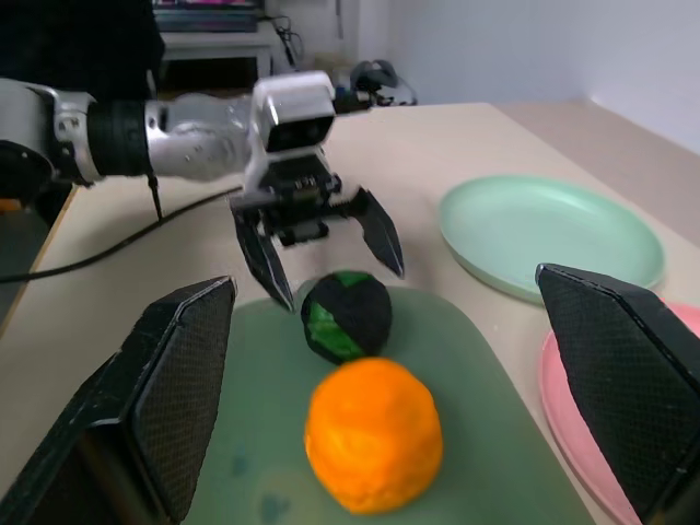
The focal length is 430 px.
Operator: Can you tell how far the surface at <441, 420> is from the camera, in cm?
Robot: 26.0 cm
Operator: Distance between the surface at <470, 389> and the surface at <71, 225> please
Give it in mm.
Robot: 393 mm
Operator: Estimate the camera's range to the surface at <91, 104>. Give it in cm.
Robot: 29.9 cm
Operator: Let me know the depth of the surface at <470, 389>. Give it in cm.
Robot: 27.7 cm
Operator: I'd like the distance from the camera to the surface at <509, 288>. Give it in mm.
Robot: 343 mm
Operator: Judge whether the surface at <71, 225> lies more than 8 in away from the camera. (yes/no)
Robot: yes
